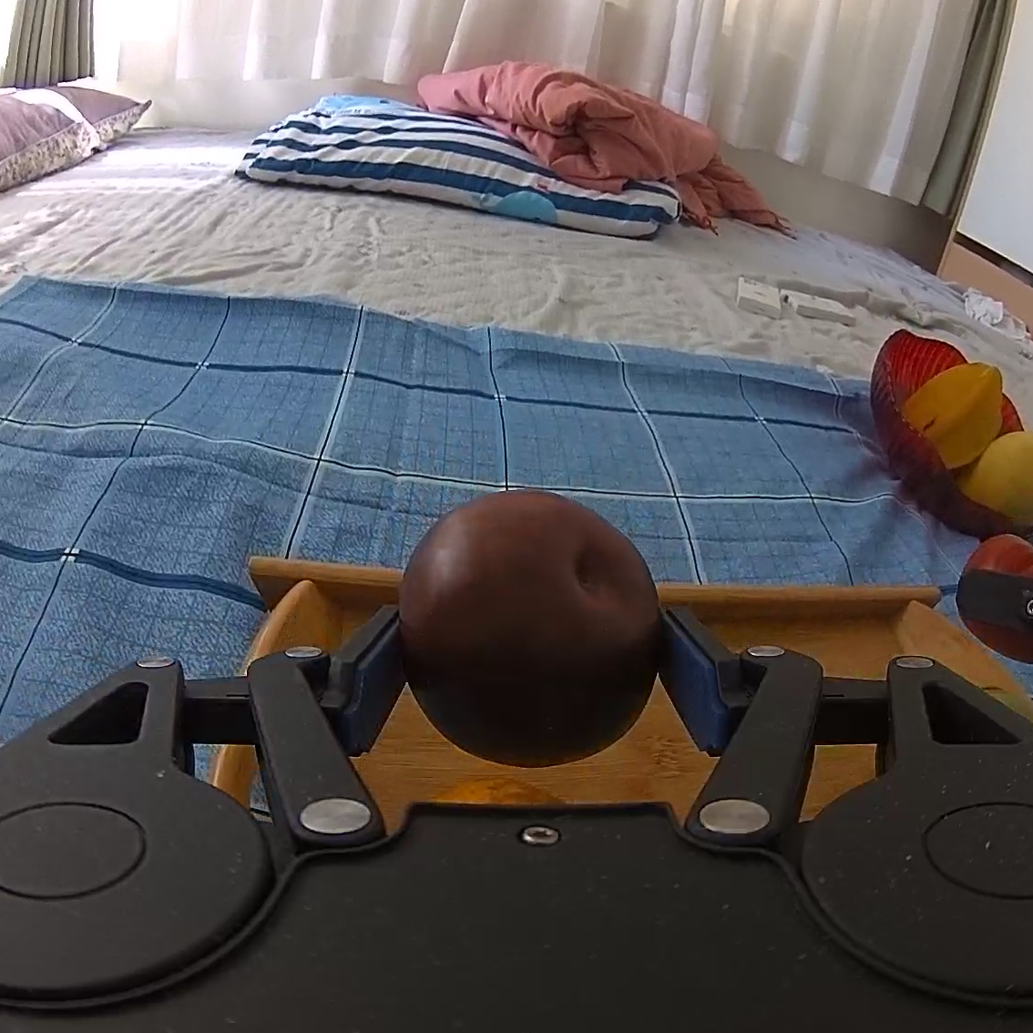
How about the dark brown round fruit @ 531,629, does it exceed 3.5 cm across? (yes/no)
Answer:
Yes
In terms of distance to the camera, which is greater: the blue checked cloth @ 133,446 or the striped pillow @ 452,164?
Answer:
The striped pillow
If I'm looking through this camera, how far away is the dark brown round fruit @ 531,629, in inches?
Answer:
4.8 in
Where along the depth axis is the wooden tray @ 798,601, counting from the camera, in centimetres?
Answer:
32.9 cm
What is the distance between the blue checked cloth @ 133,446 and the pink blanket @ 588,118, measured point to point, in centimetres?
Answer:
85.8 cm
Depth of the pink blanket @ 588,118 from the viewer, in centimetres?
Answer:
95.2 cm
